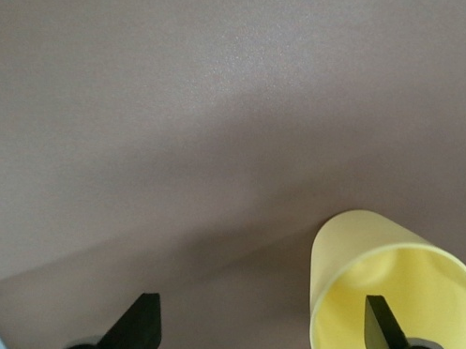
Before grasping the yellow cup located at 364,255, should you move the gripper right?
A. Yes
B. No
A

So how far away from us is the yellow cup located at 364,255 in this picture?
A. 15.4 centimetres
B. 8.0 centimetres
A

